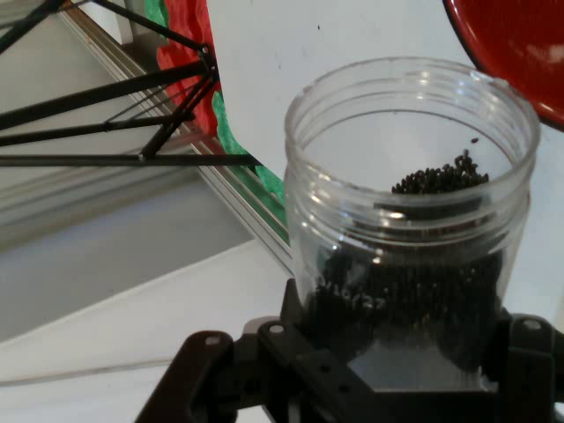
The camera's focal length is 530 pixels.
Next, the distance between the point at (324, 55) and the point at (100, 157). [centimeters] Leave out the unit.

36.3

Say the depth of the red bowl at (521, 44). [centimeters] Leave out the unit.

21.4

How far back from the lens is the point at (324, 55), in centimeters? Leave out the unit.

44.0

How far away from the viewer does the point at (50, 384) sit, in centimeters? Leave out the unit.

66.2

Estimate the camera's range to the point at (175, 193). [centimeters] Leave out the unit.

99.5

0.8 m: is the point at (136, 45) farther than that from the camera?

Yes

